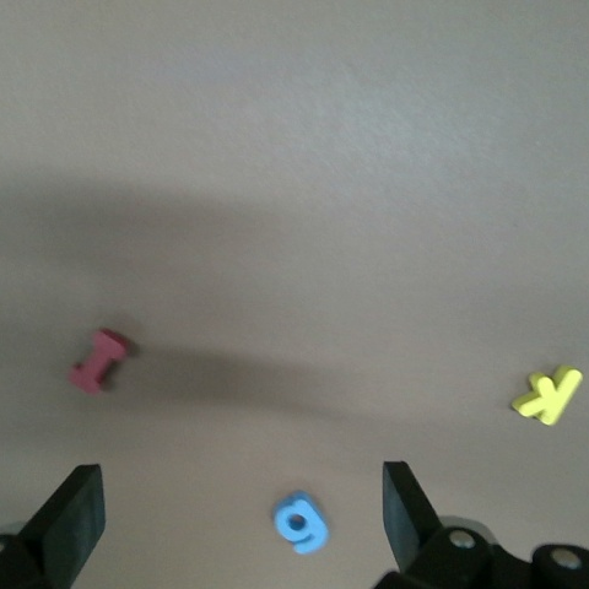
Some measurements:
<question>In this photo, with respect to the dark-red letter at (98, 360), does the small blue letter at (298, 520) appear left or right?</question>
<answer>right</answer>
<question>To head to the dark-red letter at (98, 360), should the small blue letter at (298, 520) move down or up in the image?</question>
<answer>up</answer>
